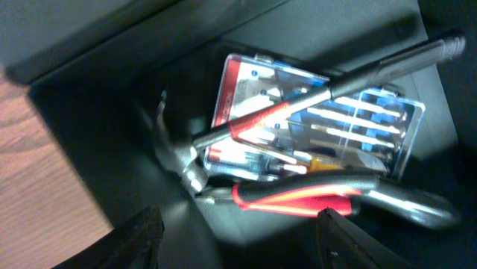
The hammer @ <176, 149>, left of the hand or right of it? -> Left for the hammer @ <176, 149>.
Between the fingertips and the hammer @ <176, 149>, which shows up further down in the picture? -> The fingertips are further down in the picture.
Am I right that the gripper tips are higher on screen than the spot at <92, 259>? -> Yes.
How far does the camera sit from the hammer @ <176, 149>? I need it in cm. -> Estimated at 14.6 cm.
